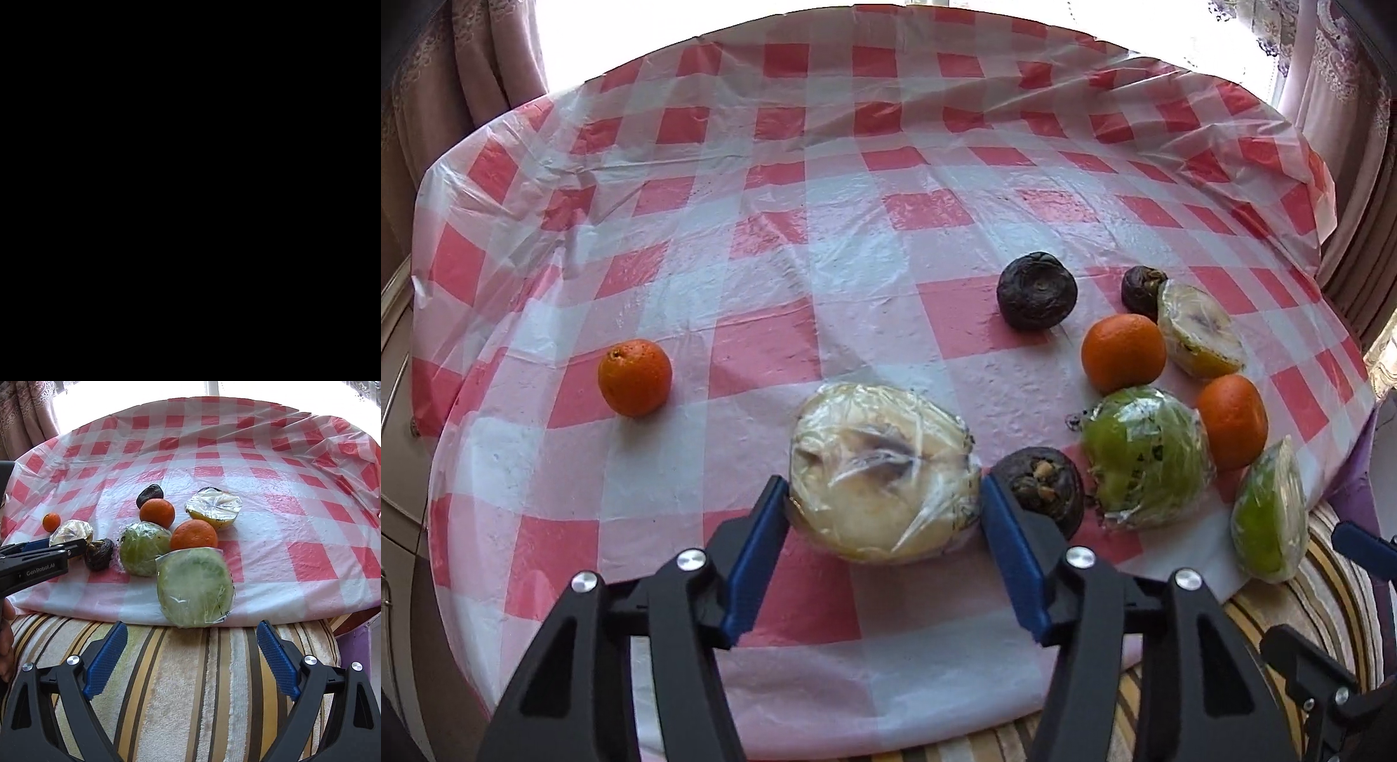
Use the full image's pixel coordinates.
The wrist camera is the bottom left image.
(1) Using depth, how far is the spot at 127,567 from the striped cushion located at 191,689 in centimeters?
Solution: about 12.3 centimetres
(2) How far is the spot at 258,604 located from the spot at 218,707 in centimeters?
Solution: about 9.0 centimetres
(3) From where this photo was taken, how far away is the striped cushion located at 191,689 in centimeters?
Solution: about 10.1 centimetres
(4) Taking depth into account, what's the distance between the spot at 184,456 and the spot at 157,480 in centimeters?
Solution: about 14.5 centimetres
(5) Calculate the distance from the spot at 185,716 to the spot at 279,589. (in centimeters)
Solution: about 13.1 centimetres
